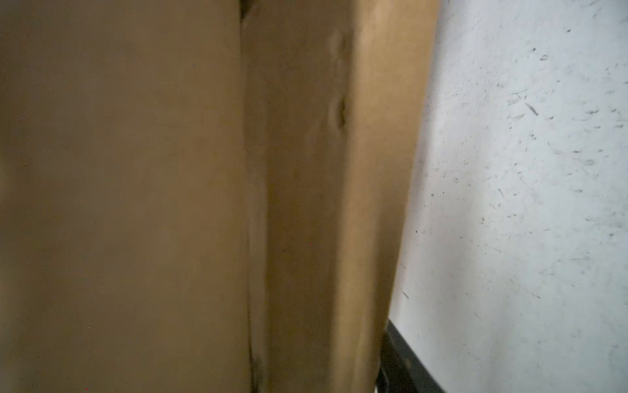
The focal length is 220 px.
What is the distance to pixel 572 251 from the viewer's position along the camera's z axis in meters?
0.139

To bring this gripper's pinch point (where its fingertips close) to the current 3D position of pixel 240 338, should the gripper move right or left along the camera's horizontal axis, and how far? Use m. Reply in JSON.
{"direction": "left", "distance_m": 0.022}

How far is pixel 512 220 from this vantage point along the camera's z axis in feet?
0.540

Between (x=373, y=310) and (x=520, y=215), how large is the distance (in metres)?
0.164

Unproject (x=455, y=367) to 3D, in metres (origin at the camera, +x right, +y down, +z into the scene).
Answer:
(0.128, 0.147, 0.197)

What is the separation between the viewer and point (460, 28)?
0.647 ft

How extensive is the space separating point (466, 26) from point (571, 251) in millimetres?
181

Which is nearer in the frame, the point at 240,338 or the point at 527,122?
the point at 240,338

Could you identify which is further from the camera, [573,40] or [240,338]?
[573,40]

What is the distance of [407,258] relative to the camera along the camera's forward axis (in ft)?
0.790

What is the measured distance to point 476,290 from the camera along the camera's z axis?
0.184 meters

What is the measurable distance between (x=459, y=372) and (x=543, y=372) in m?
0.063

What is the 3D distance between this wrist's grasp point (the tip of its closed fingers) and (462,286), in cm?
16.7

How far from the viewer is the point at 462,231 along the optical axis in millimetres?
194

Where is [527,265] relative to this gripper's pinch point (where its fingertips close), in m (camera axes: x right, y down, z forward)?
(0.154, -0.002, 0.063)

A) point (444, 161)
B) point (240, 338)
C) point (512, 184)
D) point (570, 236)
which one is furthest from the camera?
point (444, 161)

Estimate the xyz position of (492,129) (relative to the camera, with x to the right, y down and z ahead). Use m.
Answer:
(0.144, -0.046, 0.176)

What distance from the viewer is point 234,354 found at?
0.220ft

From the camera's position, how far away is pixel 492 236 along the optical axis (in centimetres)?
17.5

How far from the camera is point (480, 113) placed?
183mm

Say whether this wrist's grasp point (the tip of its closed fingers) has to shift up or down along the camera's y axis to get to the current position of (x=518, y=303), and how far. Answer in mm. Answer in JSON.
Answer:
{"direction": "down", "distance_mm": 25}

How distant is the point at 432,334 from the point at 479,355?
3.9cm

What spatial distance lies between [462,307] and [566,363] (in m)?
0.061

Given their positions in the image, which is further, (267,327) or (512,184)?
(512,184)

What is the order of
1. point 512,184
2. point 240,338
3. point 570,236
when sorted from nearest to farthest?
point 240,338 < point 570,236 < point 512,184

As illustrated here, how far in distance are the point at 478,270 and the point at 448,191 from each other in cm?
6.6

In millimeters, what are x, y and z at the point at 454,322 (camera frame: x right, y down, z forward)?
(128, 110, 198)
